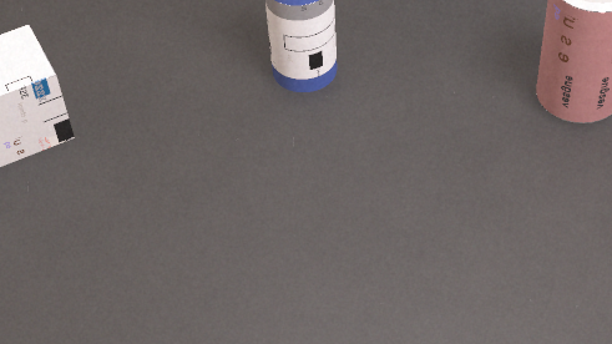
The depth of the bottle at (299, 3) is 0.91 m.
As the crow flies, the can at (588, 35) to the bottle at (299, 3) is 0.21 m.
Of pixel (146, 79) and the can at (588, 35), the one sitting further away is pixel (146, 79).
The 3D distance between pixel (5, 79) and pixel (568, 81) comes to 0.42 m.
The 3D distance between pixel (514, 5) and pixel (312, 31) comes to 0.20 m.
